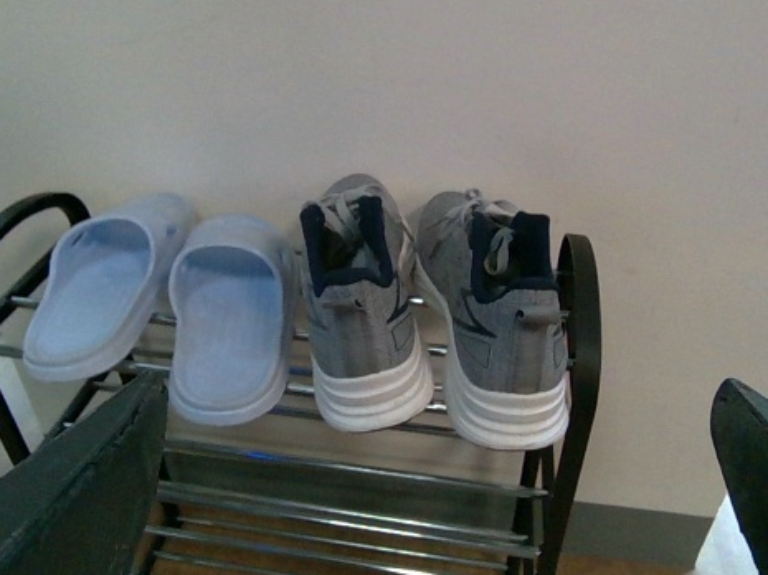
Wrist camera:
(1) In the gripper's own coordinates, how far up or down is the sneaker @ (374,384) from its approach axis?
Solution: 219 mm down
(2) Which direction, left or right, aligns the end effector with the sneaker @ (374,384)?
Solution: left
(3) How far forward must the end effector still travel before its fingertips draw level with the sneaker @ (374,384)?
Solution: 247 mm
